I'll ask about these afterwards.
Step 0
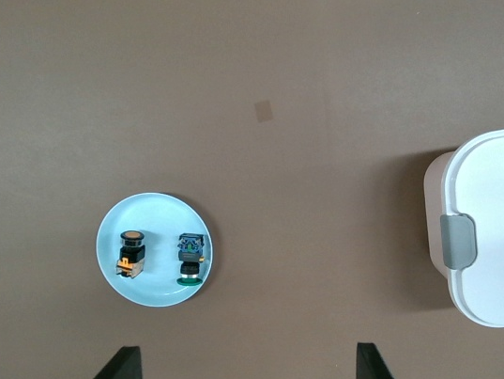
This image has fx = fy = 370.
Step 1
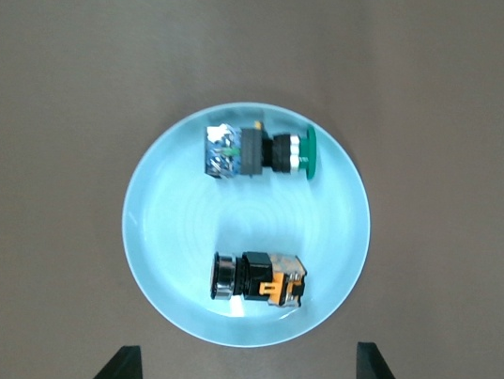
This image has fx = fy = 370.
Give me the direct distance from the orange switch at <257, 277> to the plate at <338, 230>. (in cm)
7.7 cm

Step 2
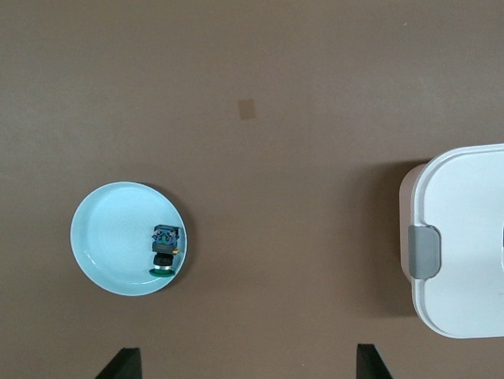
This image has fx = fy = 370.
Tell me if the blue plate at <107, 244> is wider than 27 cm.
no

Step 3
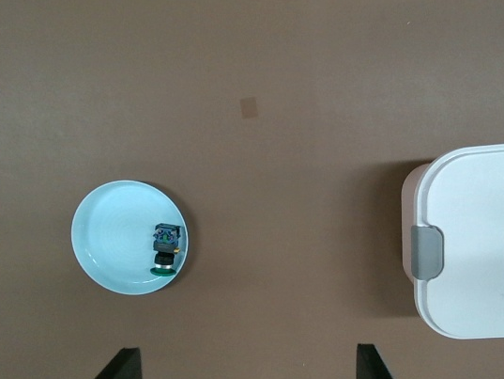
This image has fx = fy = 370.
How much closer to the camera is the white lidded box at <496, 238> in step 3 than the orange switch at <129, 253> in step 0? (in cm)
12.6 cm

